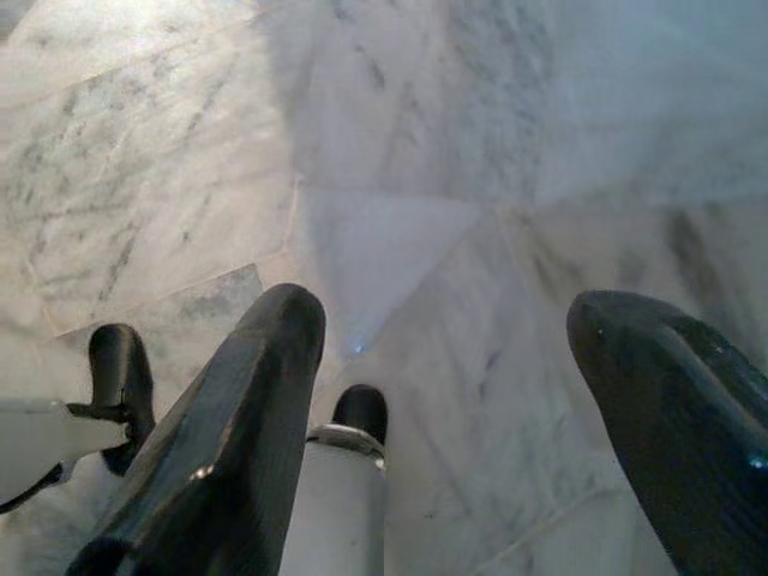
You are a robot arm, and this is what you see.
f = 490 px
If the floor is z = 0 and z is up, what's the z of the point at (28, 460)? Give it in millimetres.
225 millimeters
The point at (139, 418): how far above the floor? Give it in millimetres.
49 millimeters
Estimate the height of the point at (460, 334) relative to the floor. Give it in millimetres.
0 millimeters
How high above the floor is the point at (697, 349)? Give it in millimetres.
567 millimeters
